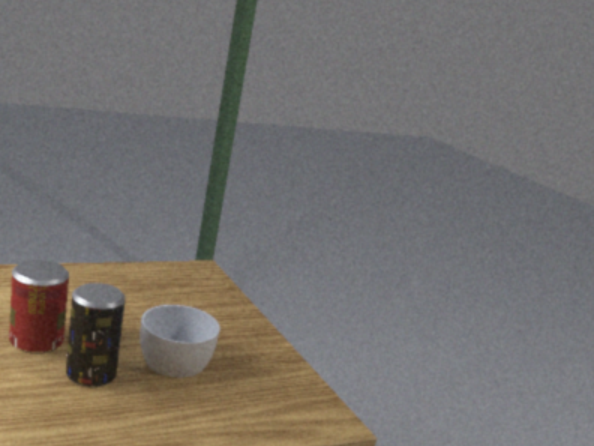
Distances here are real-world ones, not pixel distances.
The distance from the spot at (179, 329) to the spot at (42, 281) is 0.219 m.
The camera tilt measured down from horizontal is 18 degrees.
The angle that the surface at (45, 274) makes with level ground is 1 degree.
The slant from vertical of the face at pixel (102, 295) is 90 degrees.
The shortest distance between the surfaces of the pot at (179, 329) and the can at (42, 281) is 0.104 m.
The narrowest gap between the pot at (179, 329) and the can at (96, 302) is 0.039 m.
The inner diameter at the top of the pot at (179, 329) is 0.103 m.
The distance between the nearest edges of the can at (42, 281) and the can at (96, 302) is 0.040 m.
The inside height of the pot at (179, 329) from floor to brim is 0.056 m.
